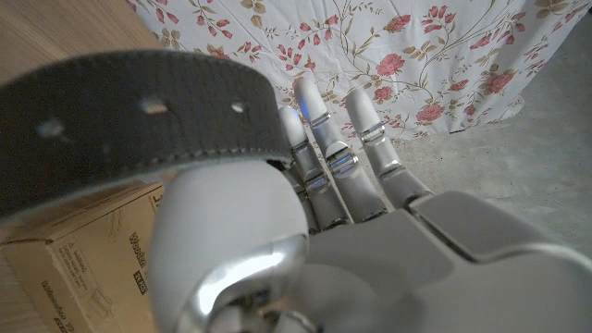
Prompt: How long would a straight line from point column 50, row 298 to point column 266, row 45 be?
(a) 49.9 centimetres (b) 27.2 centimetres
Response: (a) 49.9 centimetres

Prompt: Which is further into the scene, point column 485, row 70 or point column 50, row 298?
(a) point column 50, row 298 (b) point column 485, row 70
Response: (b) point column 485, row 70

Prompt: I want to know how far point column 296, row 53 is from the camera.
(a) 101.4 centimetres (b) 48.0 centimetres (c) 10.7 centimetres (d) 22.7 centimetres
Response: (b) 48.0 centimetres

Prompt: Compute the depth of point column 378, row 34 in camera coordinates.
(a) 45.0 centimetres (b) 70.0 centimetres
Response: (a) 45.0 centimetres

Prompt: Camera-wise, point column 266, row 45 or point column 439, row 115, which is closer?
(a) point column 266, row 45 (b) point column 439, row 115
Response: (a) point column 266, row 45

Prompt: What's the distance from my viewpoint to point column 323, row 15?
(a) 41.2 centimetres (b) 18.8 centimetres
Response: (a) 41.2 centimetres

